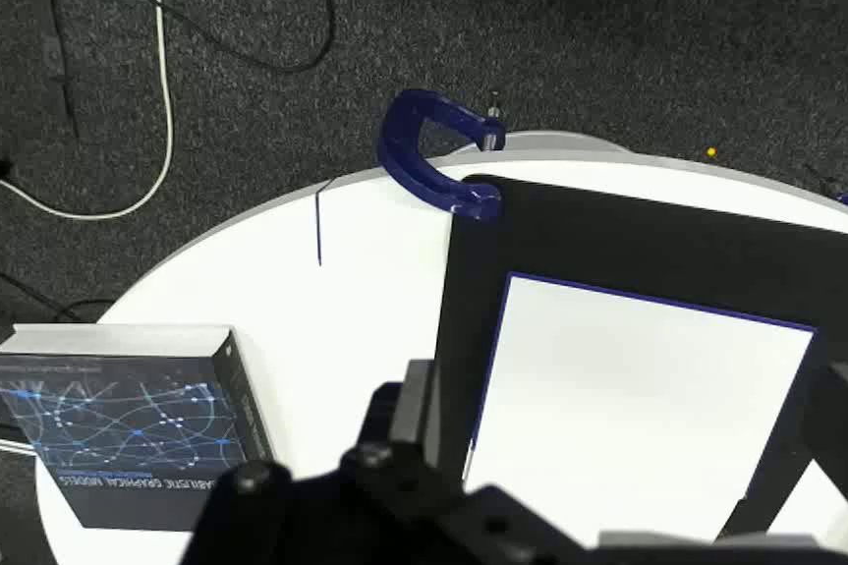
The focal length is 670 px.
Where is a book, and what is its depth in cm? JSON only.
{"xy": [128, 399], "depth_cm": 59.4}
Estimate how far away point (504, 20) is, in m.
1.121
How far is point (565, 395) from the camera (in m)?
0.588
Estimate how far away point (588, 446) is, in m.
0.610
